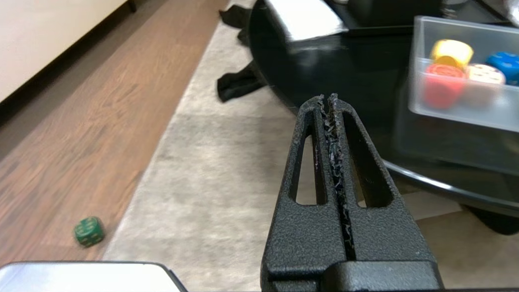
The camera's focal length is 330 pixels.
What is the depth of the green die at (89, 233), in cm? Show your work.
True span: about 6.5 cm
Opposite edges: (83, 218), (94, 245)
Apparent span = sqrt((94 - 83)^2 + (245 - 218)^2) = 29 px
Depth = focal length * true span / apparent span = 330 * 6.5 / 29 = 74.0 cm
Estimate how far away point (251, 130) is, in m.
1.03
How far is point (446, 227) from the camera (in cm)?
78.5
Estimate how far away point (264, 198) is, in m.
0.85
